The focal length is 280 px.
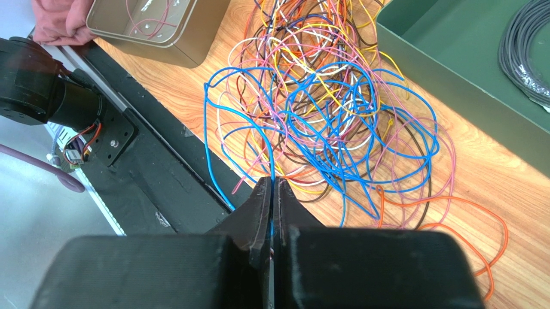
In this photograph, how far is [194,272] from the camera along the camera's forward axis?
1.24 inches

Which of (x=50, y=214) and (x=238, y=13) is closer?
(x=238, y=13)

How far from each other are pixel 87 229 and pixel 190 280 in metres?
0.441

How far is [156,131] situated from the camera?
1.326 ft

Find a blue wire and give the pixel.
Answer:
(270, 172)

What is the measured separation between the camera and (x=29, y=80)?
311mm

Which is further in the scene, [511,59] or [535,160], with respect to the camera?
[511,59]

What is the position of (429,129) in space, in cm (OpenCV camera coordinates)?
(14.6, -2.2, 25.4)

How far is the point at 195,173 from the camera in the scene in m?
0.356

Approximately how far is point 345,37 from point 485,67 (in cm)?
13.0

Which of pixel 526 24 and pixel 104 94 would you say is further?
pixel 104 94

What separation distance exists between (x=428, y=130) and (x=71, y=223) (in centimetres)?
47.4

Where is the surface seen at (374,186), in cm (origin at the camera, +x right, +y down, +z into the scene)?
(9.9, 3.1, 26.4)

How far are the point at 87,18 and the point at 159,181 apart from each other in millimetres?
266

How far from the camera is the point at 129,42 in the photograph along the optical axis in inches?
14.93

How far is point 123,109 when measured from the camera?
415 millimetres

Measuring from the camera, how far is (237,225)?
8.3 cm

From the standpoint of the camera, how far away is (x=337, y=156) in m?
0.280
